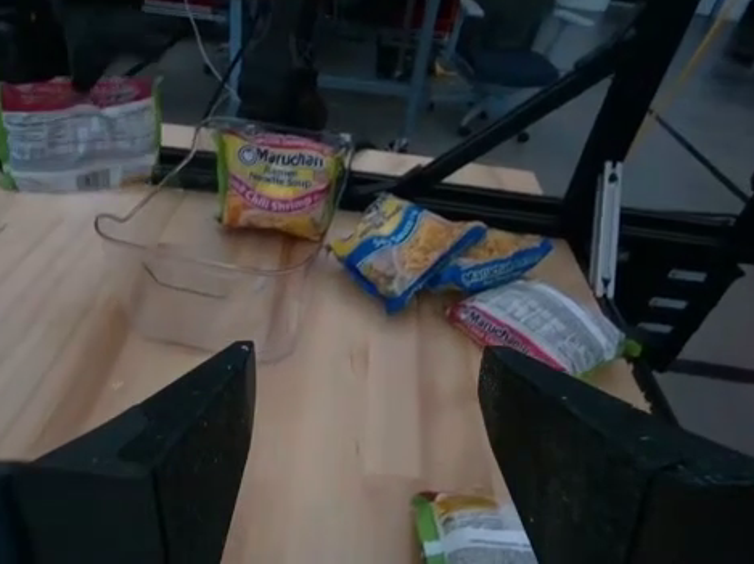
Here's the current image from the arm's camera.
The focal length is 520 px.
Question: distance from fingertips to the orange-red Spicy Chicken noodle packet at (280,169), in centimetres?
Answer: 43.5 cm

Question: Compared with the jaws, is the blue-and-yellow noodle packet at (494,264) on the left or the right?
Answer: Right

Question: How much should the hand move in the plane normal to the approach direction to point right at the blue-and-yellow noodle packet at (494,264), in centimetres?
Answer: 15.3 cm to the right, 10.6 cm down

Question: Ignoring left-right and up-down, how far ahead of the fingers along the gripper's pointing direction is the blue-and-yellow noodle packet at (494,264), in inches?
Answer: 15.5 in

